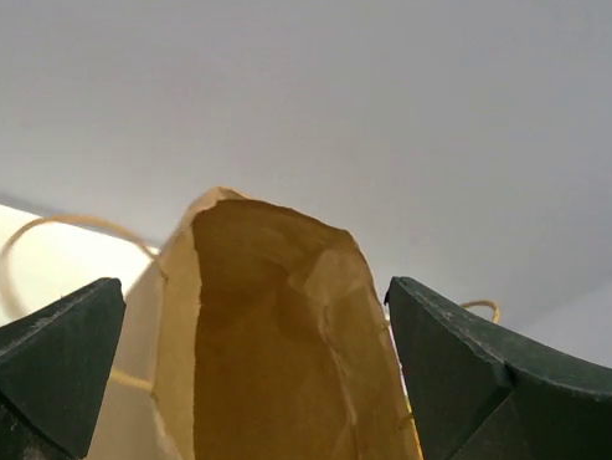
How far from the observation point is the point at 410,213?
69.8 cm

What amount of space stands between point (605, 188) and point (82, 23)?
69.8 cm

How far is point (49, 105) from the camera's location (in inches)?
19.03

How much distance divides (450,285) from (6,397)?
2.777ft

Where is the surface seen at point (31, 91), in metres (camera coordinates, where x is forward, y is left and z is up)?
(0.469, 0.276, 0.139)

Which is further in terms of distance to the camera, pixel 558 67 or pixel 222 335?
pixel 558 67

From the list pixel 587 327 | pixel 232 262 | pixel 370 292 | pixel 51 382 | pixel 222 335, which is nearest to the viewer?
pixel 51 382

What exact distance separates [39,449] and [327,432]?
0.995 feet

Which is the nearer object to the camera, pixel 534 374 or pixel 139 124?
pixel 534 374

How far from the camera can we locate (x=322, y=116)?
0.544m

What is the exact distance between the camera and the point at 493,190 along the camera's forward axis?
68.2 cm

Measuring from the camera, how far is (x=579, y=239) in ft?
2.643

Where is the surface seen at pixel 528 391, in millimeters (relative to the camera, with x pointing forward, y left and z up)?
(73, -33, -24)

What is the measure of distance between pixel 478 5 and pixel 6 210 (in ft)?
1.856

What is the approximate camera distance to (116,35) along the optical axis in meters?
0.437

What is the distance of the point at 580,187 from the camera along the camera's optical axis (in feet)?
2.296

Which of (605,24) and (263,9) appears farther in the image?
(605,24)

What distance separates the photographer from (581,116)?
1.959 feet

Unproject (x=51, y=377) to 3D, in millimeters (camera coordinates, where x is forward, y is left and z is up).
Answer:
(100, 55, -32)

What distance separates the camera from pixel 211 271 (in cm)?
43.5

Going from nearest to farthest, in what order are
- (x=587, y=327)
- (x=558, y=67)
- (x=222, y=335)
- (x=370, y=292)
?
(x=370, y=292)
(x=222, y=335)
(x=558, y=67)
(x=587, y=327)

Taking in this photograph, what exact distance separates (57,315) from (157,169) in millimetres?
492

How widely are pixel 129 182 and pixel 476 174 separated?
1.458 ft
